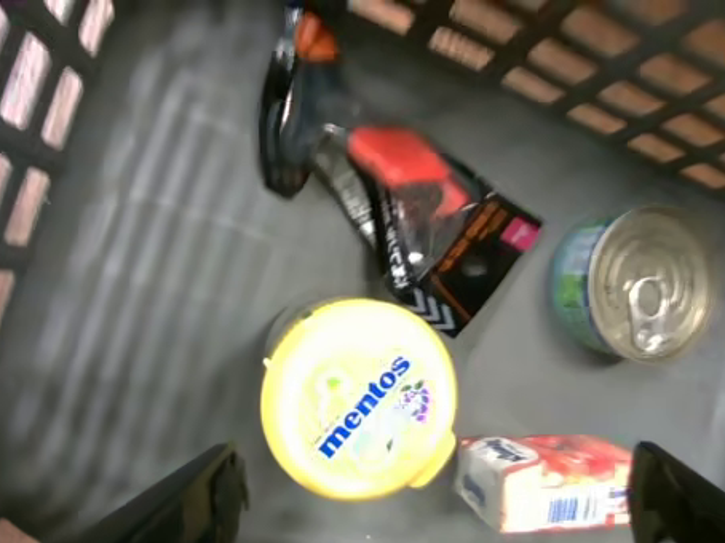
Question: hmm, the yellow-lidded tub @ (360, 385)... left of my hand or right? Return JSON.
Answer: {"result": "left"}

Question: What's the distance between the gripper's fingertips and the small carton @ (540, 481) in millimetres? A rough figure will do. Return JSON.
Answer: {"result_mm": 126}

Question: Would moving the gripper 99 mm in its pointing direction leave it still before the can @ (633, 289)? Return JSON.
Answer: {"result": true}

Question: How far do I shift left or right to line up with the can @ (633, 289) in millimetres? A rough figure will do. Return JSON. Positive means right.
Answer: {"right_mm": 93}

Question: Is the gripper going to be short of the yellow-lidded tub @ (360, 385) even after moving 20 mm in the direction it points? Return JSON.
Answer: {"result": true}

